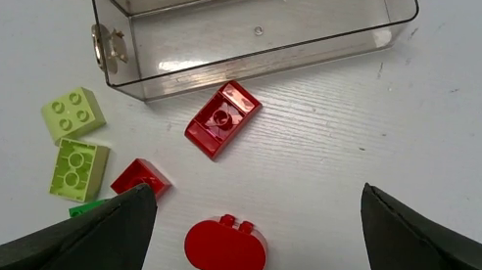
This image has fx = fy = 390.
Prompt: Quick question: the green brick @ 73,113 or the red lego @ 228,250, which is farther from the gripper's fingertips?
Options: the green brick | the red lego
Response: the green brick

Prompt: Compared with the red square plastic brick @ 228,111, is the green brick @ 73,113 further right or left in the photo?
Options: right | left
Response: left

Prompt: If the camera-carrying gripper advances 100 mm, do the fingertips travel past the point even with the red square plastic brick @ 228,111?
Options: No | Yes
Response: No

Prompt: Is the red lego @ 228,250 down or up from the red square plastic brick @ 228,111 as it appears in the image?
Options: up | down
Response: down

